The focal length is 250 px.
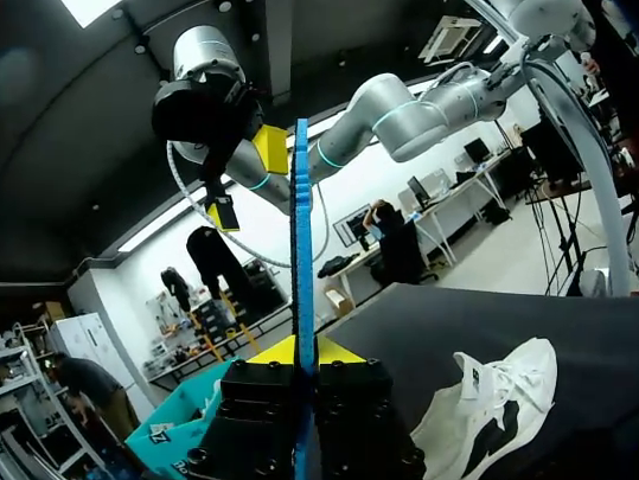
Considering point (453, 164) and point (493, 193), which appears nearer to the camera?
point (493, 193)

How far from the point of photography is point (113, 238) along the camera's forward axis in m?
2.710

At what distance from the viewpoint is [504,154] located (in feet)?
10.530

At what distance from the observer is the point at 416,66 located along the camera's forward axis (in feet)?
11.208

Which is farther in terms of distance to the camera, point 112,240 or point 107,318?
point 112,240

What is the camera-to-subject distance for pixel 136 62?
4.387 ft

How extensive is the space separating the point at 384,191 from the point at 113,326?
4325 millimetres

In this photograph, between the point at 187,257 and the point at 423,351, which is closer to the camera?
the point at 423,351

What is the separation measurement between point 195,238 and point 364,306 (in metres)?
1.776

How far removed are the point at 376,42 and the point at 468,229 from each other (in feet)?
11.069

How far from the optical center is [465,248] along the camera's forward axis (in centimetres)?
302.4

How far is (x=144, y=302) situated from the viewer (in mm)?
3047

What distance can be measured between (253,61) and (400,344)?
3.065 metres

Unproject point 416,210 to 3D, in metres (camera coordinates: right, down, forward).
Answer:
(1.379, -0.418, 3.348)

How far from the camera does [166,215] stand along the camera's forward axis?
2838 millimetres

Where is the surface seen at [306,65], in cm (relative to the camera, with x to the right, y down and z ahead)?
(-15.6, -245.5, 290.7)

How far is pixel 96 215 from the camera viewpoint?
261.4cm
